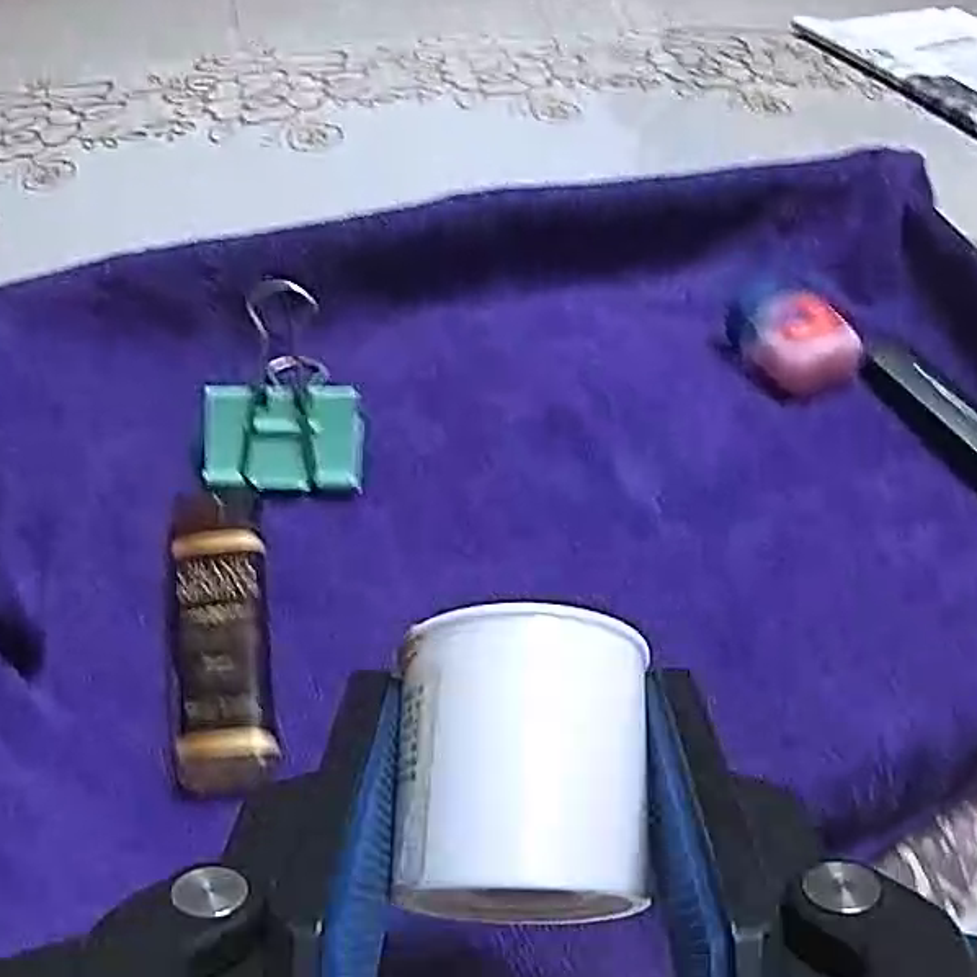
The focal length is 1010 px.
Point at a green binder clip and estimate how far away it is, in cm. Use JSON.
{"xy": [285, 435], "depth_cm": 26.2}
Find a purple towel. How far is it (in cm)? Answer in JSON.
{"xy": [883, 649], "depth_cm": 24.5}
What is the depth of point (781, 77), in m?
0.505
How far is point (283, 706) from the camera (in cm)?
22.1
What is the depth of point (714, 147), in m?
0.436
